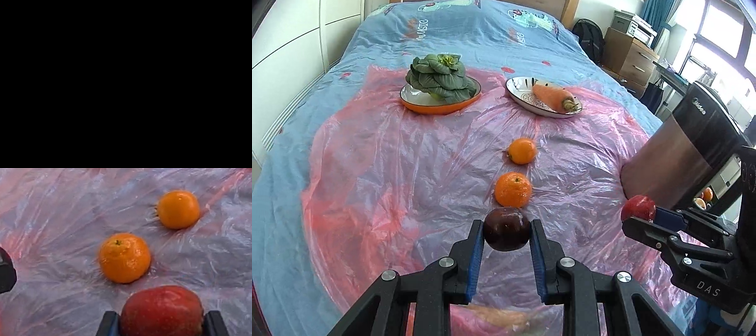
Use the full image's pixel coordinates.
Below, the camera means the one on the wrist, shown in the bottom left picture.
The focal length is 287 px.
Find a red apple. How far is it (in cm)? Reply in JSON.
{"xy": [161, 328], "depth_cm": 10.4}
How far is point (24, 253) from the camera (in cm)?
29.5
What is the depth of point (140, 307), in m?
0.11
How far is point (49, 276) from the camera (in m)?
0.27
